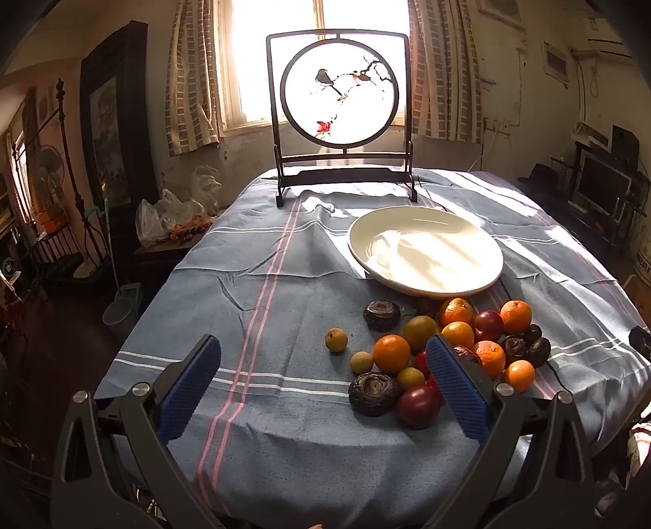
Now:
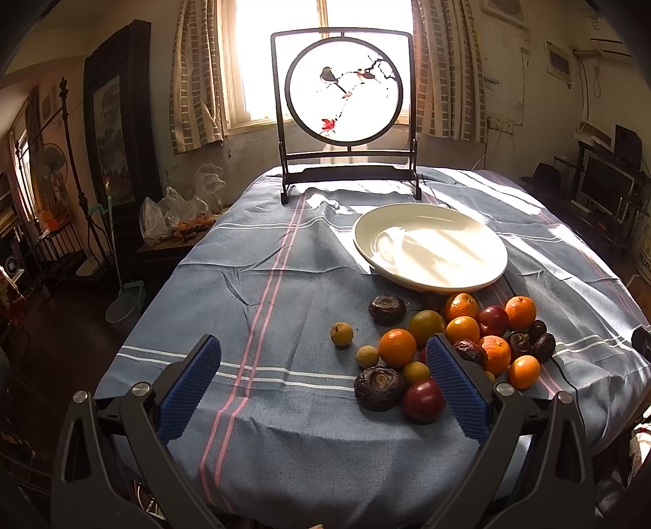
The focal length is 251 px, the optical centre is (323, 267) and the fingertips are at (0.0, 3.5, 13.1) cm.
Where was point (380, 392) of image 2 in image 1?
[374, 397]
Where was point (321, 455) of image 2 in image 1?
[316, 460]
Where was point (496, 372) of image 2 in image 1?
[491, 377]
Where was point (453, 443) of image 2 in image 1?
[447, 448]
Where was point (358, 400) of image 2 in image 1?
[352, 405]
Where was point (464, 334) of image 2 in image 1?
[459, 340]
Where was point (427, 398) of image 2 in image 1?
[420, 404]
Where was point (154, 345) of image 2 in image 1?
[150, 350]
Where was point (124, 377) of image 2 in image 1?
[121, 382]
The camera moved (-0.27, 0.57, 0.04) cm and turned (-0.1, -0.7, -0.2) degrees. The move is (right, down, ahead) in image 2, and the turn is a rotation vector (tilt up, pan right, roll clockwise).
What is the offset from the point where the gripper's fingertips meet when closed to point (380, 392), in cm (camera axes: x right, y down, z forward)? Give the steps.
Same point in image 1: (374, 397)
Lens distortion: too large to triangulate
Estimated depth ≈ 18.8 cm
Right of the camera ≈ 4.8 cm
Down from the camera ≈ 10.5 cm
Offset = (right, down, depth) − fingertips = (4.8, 10.5, 18.8) − (0.0, 3.5, 13.1) = (4.8, 7.0, 5.7) cm
Between the fingers? no
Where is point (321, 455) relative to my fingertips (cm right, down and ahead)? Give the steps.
Same point in image 1: (316, 460)
Lens distortion: too large to triangulate
Estimated depth ≈ 15.2 cm
Right of the camera ≈ -0.1 cm
Down from the camera ≈ 14.4 cm
Offset = (right, down, depth) − fingertips = (-0.1, 14.4, 15.2) − (0.0, 3.5, 13.1) = (-0.1, 10.9, 2.1) cm
Between the fingers? no
